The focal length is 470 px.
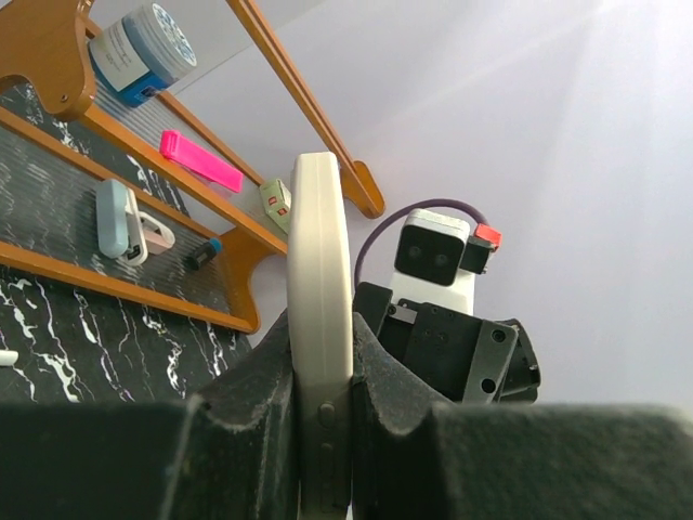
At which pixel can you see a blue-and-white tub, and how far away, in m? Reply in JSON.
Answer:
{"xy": [142, 49], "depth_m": 0.383}

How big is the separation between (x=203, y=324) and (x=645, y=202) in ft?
2.241

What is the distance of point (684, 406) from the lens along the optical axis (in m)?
0.704

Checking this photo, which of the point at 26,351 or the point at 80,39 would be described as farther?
the point at 26,351

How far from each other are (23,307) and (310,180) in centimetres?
40.2

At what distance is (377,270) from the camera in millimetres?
783

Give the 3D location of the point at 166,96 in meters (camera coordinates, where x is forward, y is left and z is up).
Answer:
(0.507, 0.198, 0.179)

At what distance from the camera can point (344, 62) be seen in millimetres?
799

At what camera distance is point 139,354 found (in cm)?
51.3

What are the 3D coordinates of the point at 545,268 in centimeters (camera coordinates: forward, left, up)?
(74.0, -31.0, -1.3)

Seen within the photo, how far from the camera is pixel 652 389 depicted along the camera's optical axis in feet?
2.336

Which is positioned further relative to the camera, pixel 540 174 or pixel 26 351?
pixel 540 174

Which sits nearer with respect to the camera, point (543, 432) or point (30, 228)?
point (543, 432)

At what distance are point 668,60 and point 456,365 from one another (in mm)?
689

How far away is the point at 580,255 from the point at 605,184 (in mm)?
113

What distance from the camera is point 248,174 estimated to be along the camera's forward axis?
0.672m

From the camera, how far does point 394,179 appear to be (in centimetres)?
78.4

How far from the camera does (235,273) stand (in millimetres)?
806

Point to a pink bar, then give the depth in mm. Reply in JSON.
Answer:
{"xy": [200, 159], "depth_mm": 479}
